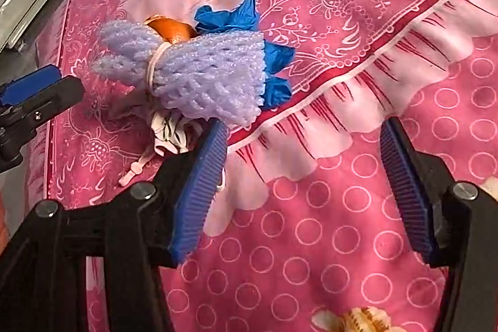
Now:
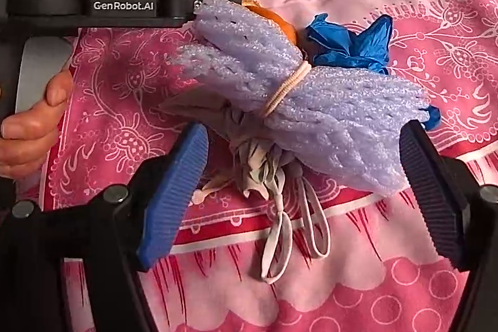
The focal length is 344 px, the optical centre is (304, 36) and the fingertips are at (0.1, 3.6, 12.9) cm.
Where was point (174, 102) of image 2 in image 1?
[117, 109]
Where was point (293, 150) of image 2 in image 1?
[172, 106]
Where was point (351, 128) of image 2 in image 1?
[196, 77]
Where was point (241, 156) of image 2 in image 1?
[150, 125]
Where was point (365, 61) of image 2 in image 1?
[224, 29]
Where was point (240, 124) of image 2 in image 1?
[151, 105]
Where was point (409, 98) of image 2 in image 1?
[247, 44]
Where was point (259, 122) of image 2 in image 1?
[154, 96]
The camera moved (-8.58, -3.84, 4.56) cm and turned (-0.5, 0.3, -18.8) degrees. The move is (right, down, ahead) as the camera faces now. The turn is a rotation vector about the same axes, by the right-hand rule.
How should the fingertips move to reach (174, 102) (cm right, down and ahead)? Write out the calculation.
Match in image 1: (117, 109)
Lens distortion: too large to triangulate
Depth ~ 21.0 cm
Right of the camera ~ -8.5 cm
Down from the camera ~ 4.3 cm
Offset = (right, down, depth) - fingertips = (-8.5, 4.3, 21.0) - (0.1, 3.6, 12.9) = (-8.6, 0.7, 8.1) cm
Would closing now pinch that exact spot? no
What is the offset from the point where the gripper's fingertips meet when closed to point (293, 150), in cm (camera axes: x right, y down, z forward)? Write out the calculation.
Match in image 1: (172, 106)
Lens distortion: too large to triangulate
Depth ~ 14.8 cm
Right of the camera ~ -0.5 cm
Down from the camera ~ 5.1 cm
Offset = (right, down, depth) - fingertips = (-0.5, 5.1, 14.8) - (0.1, 3.6, 12.9) = (-0.6, 1.5, 1.9) cm
Would closing now pinch that exact spot? no
